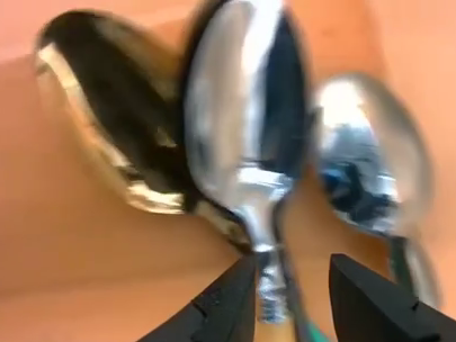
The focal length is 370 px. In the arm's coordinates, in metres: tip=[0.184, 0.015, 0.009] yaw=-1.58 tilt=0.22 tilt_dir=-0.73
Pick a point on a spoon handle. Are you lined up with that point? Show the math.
Spoon handle: at (269, 295)
Where the gripper would land: (293, 269)
Gap right in the picture ≈ -0.008 m
Gap up in the picture ≈ -0.006 m
Picture right, in the arm's axes = (cos(yaw), sin(yaw)) = (cos(-1.58), sin(-1.58)) = (-0.009, -1.000)
Picture up, in the arm's axes = (-sin(yaw), cos(yaw)) = (1.000, -0.009)
Move = gap right × picture right + gap up × picture up = -0.008 × (-0.009, -1.000) + (-0.006) × (1.000, -0.009) = (-0.006, 0.008) m
Target = tip + move = (0.184, 0.015) + (-0.006, 0.008) = (0.178, 0.023) m
Distance to move = √((-0.006)² + 0.008²) = 0.010 m
Lined up (within 0.02 m)? 0.010 < 0.02, so yes
